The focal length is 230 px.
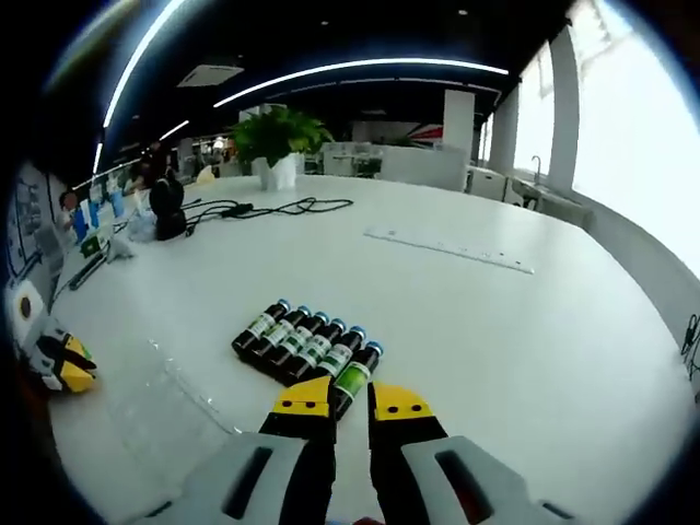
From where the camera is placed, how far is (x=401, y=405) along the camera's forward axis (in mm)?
80

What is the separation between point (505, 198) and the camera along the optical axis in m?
2.25

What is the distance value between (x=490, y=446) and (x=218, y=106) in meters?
7.50

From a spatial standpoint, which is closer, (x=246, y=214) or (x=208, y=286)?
(x=208, y=286)

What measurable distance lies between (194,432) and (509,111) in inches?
226.57

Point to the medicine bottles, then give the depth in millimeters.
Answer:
(306, 348), 167 millimeters

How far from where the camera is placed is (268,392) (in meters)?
0.15

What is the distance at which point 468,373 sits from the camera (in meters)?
0.16

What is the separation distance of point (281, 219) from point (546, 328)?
0.51m

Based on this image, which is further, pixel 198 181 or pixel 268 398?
pixel 198 181

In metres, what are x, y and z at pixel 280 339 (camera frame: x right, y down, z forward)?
(-0.064, 0.057, 0.175)

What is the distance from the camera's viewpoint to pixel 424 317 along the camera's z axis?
225mm

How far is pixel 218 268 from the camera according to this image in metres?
0.30

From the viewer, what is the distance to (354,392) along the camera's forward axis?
139 millimetres

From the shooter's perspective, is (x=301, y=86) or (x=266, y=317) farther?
(x=301, y=86)

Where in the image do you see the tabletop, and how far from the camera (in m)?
(525,328), 0.202 m

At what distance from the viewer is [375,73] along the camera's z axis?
12.230 ft

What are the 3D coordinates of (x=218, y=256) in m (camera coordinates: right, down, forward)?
(-0.232, -0.021, 0.329)

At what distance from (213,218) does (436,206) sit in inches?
23.92
